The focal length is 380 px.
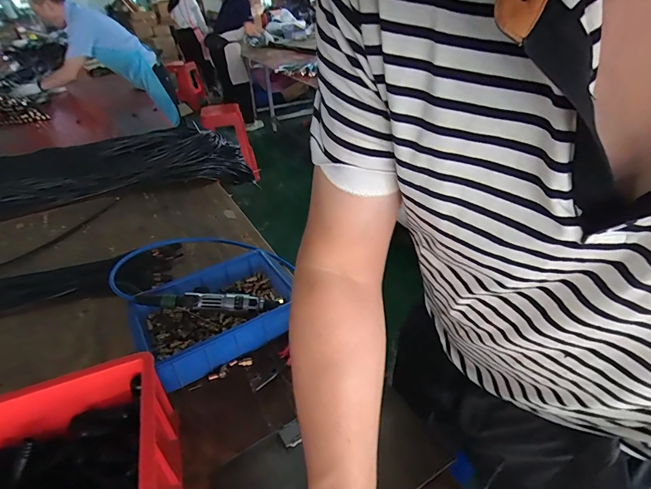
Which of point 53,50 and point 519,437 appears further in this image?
point 53,50

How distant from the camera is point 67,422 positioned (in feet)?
1.732

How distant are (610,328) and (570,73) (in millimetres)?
169

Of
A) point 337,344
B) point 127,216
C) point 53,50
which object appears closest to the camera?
point 337,344

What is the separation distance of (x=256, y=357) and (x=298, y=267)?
0.400 meters

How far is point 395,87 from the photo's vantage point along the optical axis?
0.234m

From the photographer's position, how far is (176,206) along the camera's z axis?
1151 mm

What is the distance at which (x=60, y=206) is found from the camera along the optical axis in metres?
1.153

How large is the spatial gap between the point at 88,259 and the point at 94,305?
0.544 ft

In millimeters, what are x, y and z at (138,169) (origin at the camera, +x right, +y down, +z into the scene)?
(-622, -248, 1252)

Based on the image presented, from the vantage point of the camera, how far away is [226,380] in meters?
0.661

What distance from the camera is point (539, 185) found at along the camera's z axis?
220 millimetres

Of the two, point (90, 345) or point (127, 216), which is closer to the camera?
point (90, 345)

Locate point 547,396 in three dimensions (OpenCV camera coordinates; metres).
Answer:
(0.200, 0.137, 0.339)

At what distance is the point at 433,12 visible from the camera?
206 millimetres

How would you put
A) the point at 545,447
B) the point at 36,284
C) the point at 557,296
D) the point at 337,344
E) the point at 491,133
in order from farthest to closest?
1. the point at 36,284
2. the point at 545,447
3. the point at 337,344
4. the point at 557,296
5. the point at 491,133

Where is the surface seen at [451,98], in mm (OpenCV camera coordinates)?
(74, -85, 220)

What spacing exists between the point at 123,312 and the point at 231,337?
31.3 cm

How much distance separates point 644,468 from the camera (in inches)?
15.15

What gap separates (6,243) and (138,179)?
392 millimetres

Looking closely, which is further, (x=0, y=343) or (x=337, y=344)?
(x=0, y=343)

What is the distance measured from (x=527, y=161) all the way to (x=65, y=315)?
91.4 cm

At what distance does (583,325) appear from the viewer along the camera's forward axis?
0.845 ft
